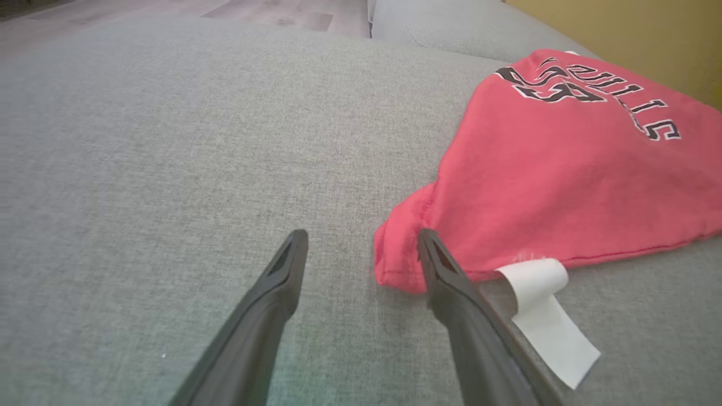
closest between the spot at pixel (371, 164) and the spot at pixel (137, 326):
the spot at pixel (137, 326)
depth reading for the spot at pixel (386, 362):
104 mm
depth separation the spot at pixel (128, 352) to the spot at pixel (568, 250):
44 mm
